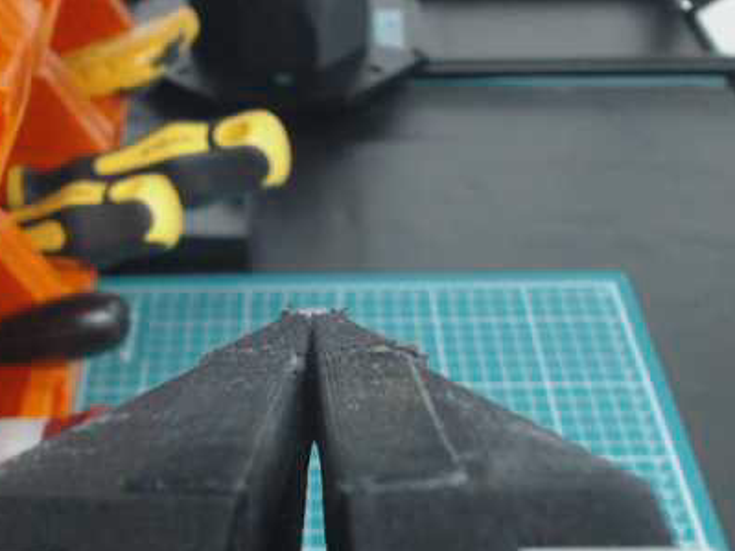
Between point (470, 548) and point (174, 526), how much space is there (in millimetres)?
18

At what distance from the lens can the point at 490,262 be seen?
2.132 ft

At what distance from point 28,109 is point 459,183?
1.128 ft

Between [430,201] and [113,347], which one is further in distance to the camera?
[430,201]

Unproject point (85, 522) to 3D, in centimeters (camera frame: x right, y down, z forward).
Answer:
(-1.8, 1.5, 7.3)

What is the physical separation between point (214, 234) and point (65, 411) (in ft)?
0.953

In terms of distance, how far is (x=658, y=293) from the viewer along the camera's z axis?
635mm

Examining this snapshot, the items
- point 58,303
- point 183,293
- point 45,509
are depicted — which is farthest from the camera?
point 183,293

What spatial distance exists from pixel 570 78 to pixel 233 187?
1.559ft

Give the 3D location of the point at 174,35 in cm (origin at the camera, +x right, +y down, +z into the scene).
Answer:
(-7.9, -9.8, 47.7)

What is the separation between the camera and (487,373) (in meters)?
0.579

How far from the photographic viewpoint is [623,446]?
544mm

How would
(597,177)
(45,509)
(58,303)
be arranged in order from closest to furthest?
1. (45,509)
2. (58,303)
3. (597,177)

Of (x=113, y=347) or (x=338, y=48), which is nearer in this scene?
(x=113, y=347)

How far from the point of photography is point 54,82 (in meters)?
0.417

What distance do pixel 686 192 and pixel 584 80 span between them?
0.140m

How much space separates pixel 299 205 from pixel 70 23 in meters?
0.209

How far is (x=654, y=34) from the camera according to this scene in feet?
2.888

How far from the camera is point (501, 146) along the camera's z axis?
0.747 m

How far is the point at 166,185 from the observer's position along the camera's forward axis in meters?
0.380

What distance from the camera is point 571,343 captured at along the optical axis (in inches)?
23.59

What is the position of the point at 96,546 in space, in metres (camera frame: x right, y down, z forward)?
(-0.017, 0.017, 0.071)

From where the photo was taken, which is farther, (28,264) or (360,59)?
(360,59)
